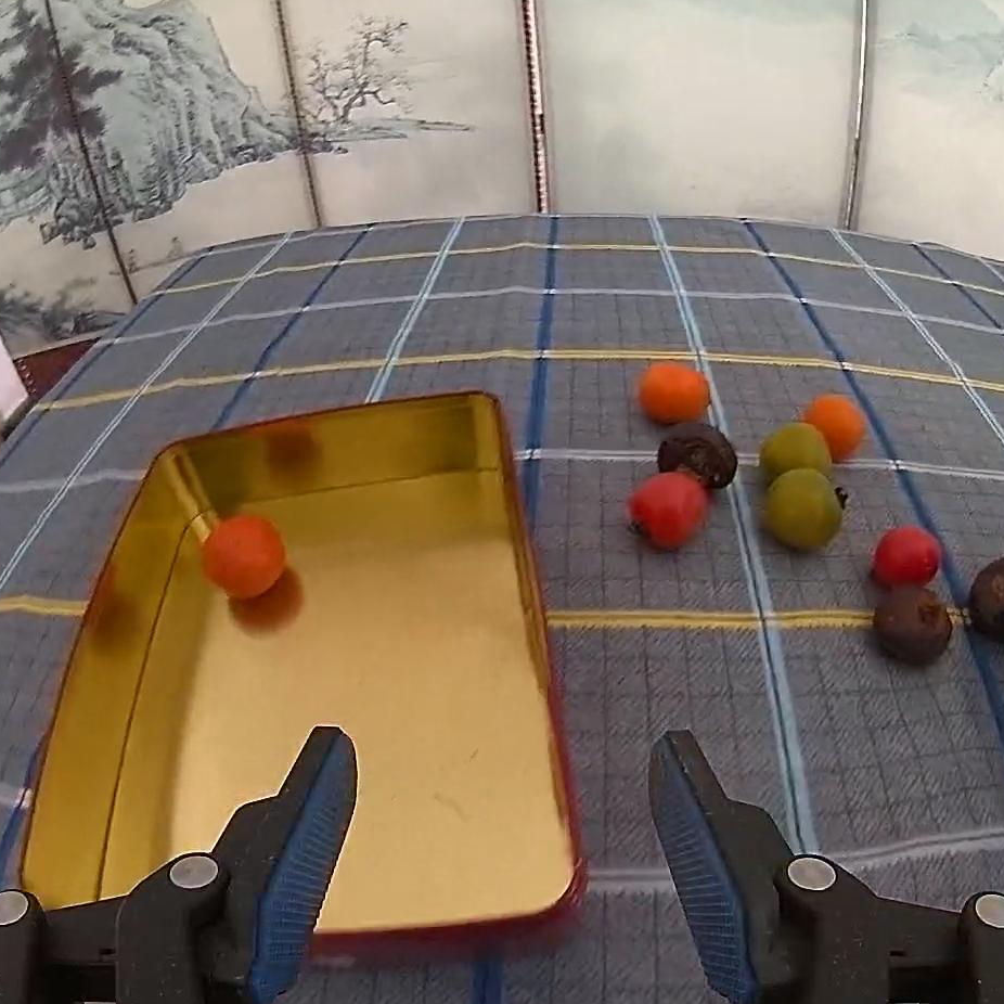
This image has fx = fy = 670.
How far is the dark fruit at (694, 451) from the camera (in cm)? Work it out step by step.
True size ~ 3.7 cm
Endpoints: (664, 440), (737, 468)
Size in the image = sqrt((737 - 664)**2 + (468 - 440)**2) = 78 px
Depth = focal length * true size / size in the image = 670 * 3.7 / 78 = 31.8 cm
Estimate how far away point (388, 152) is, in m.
0.979
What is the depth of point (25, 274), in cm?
121.2
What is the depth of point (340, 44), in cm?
85.0
